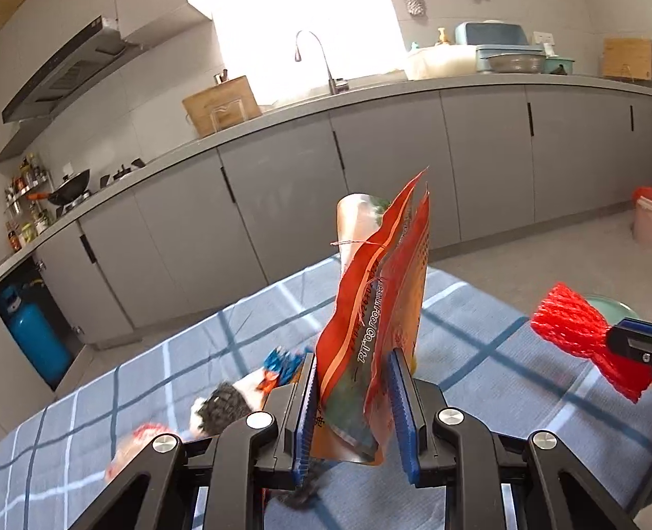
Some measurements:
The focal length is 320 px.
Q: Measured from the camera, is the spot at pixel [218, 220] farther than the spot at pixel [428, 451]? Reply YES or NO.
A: YES
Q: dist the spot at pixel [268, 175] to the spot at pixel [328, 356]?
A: A string stretched from the spot at pixel [268, 175] to the spot at pixel [328, 356] would measure 110.9 centimetres.
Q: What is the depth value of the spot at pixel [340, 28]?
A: From the lens, the spot at pixel [340, 28] is about 132.1 centimetres away.
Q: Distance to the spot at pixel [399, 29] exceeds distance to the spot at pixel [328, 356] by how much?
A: The depth of the spot at pixel [399, 29] exceeds that of the spot at pixel [328, 356] by 120.5 centimetres.
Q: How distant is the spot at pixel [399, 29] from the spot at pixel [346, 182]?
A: The vector from the spot at pixel [346, 182] to the spot at pixel [399, 29] has a length of 101.1 centimetres.
